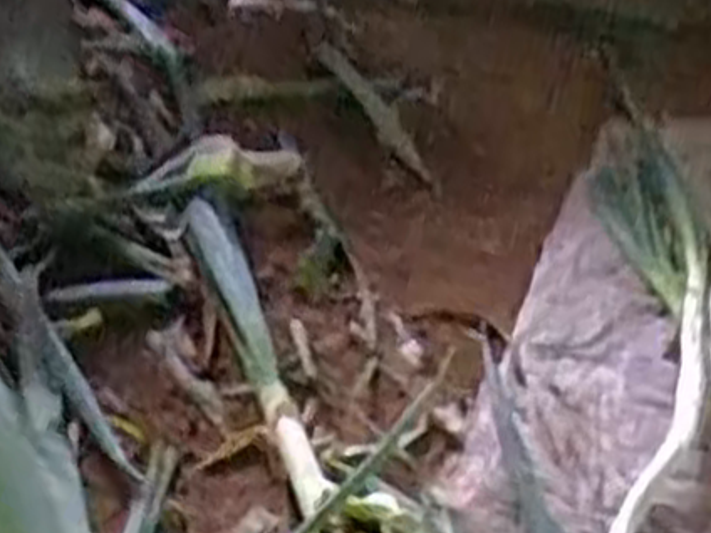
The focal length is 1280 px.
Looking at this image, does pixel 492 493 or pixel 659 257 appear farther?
pixel 659 257

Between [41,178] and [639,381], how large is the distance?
29.06 inches

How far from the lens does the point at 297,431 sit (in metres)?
1.154

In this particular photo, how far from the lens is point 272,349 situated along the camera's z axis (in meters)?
1.243

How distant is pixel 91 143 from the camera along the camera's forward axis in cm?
156.2

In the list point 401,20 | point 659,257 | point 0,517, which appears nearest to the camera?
point 0,517

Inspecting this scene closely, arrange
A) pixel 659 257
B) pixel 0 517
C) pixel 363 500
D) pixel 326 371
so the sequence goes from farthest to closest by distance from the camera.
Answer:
pixel 659 257
pixel 326 371
pixel 363 500
pixel 0 517

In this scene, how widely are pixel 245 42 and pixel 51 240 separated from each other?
829 mm

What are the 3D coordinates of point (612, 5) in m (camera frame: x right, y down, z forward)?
(0.431, -0.437, 2.240)

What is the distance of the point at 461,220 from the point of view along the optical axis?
1.603 m

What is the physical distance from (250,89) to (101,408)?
22.36 inches

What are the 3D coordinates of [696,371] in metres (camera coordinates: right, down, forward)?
(0.304, 0.094, 1.169)

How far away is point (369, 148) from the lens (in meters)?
1.555

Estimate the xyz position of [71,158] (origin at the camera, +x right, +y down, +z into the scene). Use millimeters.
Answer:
(-341, -130, 1532)

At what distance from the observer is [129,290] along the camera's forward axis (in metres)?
1.355

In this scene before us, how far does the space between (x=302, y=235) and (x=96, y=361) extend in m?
0.271

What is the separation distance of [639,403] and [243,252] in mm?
445

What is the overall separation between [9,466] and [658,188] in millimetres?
1245

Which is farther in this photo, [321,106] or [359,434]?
[321,106]

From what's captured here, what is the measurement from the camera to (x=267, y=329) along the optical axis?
127.0cm

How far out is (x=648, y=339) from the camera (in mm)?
1261

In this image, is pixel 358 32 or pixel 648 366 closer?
pixel 648 366

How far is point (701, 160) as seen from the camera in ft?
5.005
